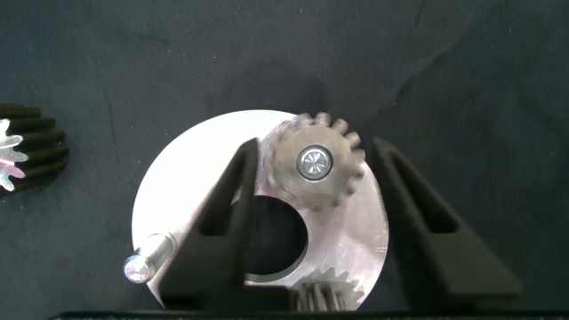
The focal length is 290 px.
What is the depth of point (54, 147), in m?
0.148
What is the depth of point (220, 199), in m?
0.088
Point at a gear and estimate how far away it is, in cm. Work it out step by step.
Position in the image: (313, 159)
Edges: (264, 161), (362, 161)
Size in the image = 362 - 264 = 98 px
Physical size ≈ 4.0 cm
Distance from the camera = focal length × physical size / size in the image = 290 × 4.0 / 98 = 11.8 cm
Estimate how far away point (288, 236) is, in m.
0.163
